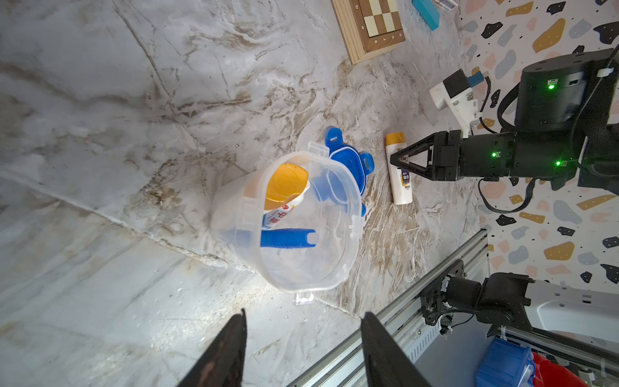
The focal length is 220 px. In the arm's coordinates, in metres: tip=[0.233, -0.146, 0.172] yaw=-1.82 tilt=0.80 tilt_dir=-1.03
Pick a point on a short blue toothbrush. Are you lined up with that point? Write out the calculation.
Short blue toothbrush: at (288, 238)
Going straight down, the gripper lands at: (215, 262)
Error right in the image ≈ 0.031 m
Error up in the image ≈ 0.029 m
Image right, in the arm's axes = (cos(yaw), sin(yaw)) = (cos(-1.82), sin(-1.82)) = (-0.247, -0.969)
Image up, in the arm's axes = (-sin(yaw), cos(yaw)) = (0.969, -0.247)
Move = error right * image right + error up * image up = 0.031 * (-0.247, -0.969) + 0.029 * (0.969, -0.247) = (0.020, -0.037) m
Target = tip + move = (0.233, -0.146) + (0.020, -0.037) = (0.253, -0.183) m
Distance to move = sqrt(0.020^2 + (-0.037)^2) = 0.042 m
Lined up (within 0.02 m)? 0.042 >= 0.02, so no
